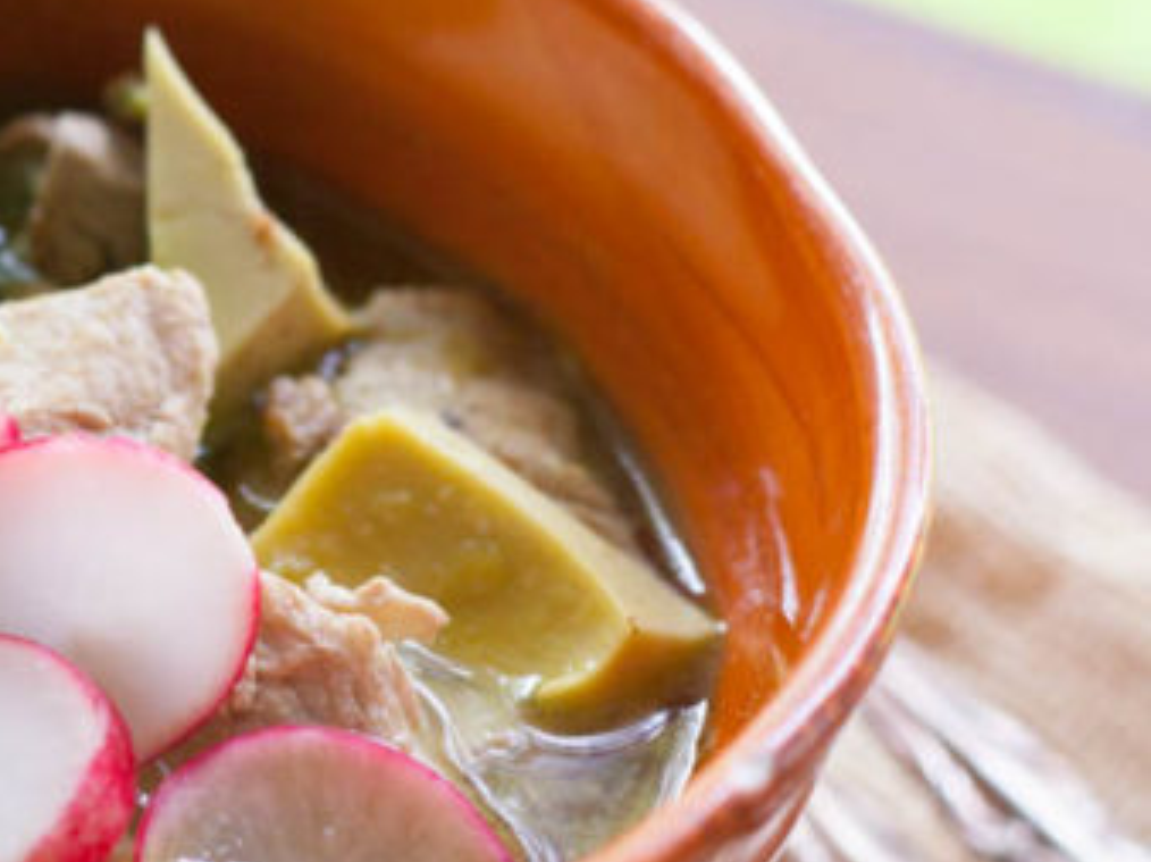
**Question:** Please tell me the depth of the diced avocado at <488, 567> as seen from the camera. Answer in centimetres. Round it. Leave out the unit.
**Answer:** 43

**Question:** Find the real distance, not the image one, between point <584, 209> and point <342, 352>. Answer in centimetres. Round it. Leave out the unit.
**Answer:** 2

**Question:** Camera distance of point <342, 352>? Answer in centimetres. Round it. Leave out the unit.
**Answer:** 45

